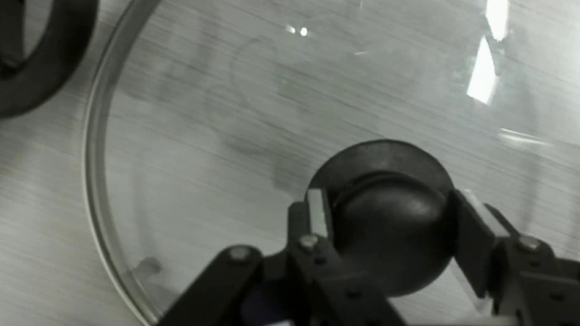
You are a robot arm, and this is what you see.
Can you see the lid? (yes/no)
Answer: yes
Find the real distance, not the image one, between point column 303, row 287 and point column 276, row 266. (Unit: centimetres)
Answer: ~1.3 centimetres
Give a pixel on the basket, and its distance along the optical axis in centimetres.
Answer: basket not found
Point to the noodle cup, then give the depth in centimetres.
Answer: not in view
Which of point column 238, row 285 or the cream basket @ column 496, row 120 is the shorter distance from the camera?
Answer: not in this picture
